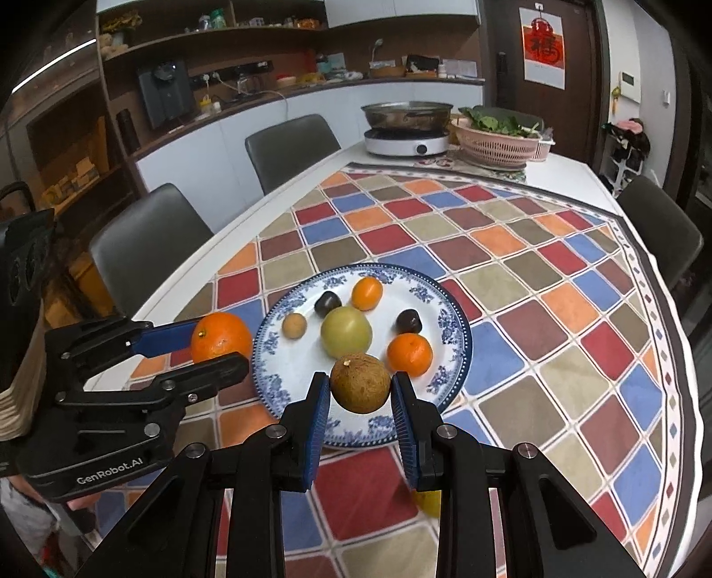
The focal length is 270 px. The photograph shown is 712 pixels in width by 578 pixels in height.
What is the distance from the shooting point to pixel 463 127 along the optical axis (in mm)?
509

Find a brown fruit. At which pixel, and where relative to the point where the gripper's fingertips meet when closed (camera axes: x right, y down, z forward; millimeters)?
(361, 383), offset (-1, -4, -18)

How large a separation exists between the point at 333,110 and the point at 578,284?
66.14 inches

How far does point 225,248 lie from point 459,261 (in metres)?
0.390

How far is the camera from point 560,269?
1.015 ft

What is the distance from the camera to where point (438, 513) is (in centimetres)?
13.2

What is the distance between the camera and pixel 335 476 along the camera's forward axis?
0.187 meters

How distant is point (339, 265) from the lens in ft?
1.200

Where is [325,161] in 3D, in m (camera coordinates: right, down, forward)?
(-0.102, -0.428, 0.724)

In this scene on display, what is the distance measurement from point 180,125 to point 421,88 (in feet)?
4.721

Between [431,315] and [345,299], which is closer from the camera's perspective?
[431,315]

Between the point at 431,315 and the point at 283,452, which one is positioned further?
the point at 431,315

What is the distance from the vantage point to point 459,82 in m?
1.209

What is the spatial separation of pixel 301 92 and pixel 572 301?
153.4 centimetres

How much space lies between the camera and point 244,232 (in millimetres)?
478

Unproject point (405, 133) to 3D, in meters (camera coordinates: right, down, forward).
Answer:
(0.119, -0.454, 0.610)

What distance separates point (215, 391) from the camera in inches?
4.61

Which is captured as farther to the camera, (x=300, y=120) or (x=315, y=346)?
(x=300, y=120)
